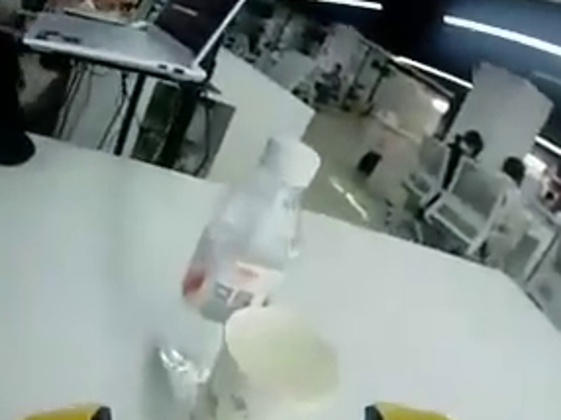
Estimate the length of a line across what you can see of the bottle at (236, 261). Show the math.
Real span: about 5.1 cm
Edges: (200, 241), (277, 283)
Span in pixels = sqrt((277 - 200)^2 + (283 - 241)^2) = 88 px
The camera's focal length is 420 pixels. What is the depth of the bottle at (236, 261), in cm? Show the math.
Distance = focal length * real span / span in pixels = 420 * 5.1 / 88 = 24.3 cm
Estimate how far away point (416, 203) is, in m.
3.196
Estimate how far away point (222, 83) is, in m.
2.003
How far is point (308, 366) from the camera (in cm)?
21.9
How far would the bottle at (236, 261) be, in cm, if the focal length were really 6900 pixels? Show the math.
Distance = focal length * real span / span in pixels = 6900 * 5.1 / 88 = 399.9 cm
